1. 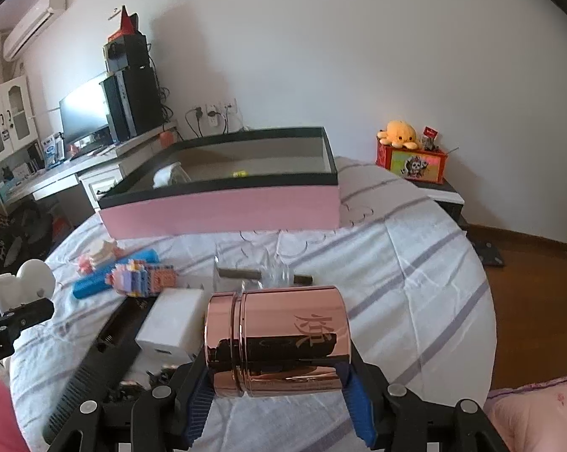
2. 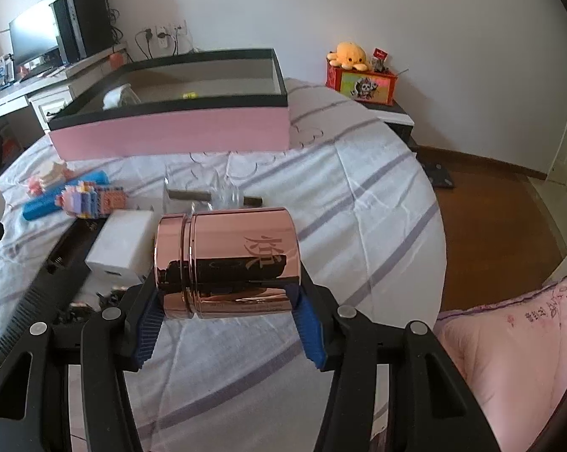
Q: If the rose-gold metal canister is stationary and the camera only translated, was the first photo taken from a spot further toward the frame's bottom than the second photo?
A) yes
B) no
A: B
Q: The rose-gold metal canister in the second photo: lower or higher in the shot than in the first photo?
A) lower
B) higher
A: B
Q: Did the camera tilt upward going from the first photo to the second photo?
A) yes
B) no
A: B
